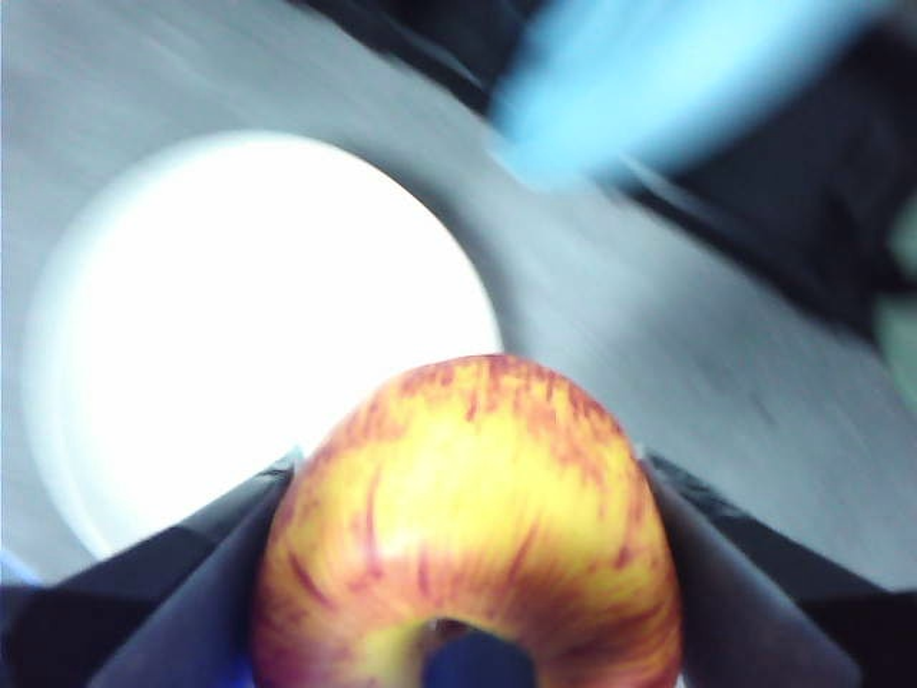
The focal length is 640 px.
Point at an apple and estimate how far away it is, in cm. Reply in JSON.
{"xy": [479, 498], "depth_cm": 8.1}
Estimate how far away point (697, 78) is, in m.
0.15
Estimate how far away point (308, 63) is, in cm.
31.3
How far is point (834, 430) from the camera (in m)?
0.27
